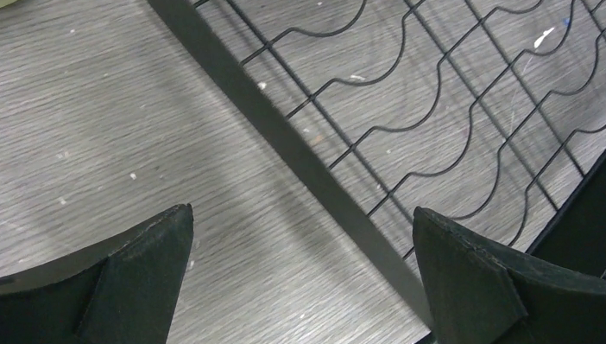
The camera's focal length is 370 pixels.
Please estimate how far pixel x=173, y=323 lies from pixel x=496, y=287. [m]
0.172 m.

Pixel x=217, y=274 is how far from the camera? [m]
0.208 m.

hey which is further back, pixel x=3, y=133 or pixel x=81, y=277
Pixel x=3, y=133.

